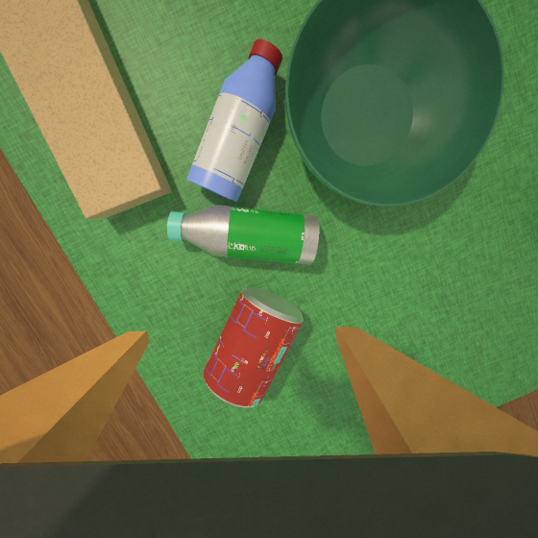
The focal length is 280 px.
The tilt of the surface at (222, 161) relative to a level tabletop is 6 deg.
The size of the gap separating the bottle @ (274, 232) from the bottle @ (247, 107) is 0.5 centimeters.
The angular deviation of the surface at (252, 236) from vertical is 88 deg.
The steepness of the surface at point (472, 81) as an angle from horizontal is 64 deg.
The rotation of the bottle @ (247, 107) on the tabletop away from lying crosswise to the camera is 66 deg.
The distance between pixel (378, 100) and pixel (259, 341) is 28.5 centimeters.
